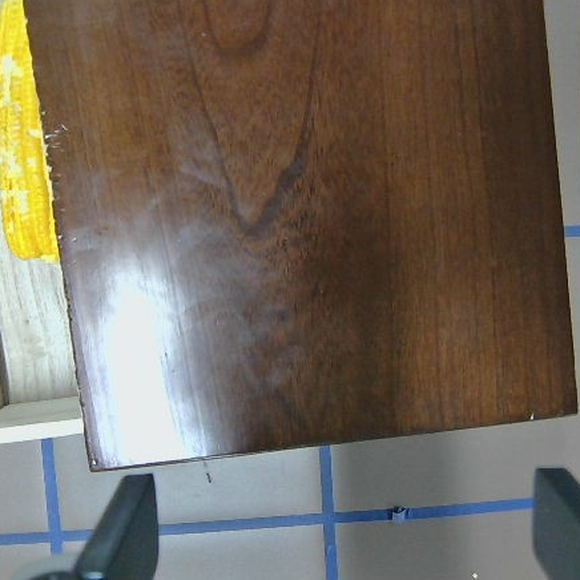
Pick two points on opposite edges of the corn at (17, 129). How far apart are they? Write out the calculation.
Real size: about 16.0 cm
Edges: (2, 5), (33, 258)
Size in pixels = sqrt((33 - 2)^2 + (258 - 5)^2) = 255 px
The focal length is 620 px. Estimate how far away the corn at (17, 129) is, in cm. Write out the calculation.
Distance from the camera = focal length * real size / size in pixels = 620 * 16.0 / 255 = 38.9 cm
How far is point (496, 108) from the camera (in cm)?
31.6
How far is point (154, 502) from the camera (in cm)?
14.6
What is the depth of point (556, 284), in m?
0.322
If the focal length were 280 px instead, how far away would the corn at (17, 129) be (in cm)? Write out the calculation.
Distance from the camera = focal length * real size / size in pixels = 280 * 16.0 / 255 = 17.6 cm
